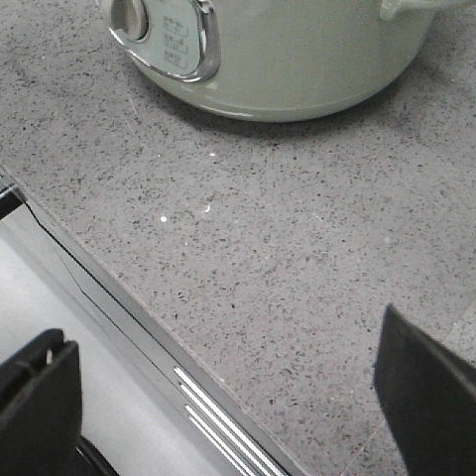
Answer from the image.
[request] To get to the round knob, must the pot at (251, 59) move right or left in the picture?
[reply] left
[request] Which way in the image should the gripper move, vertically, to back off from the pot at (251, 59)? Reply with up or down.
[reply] down
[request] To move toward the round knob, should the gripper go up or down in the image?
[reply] up
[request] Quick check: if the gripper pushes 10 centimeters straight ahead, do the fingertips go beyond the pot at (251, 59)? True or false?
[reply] false
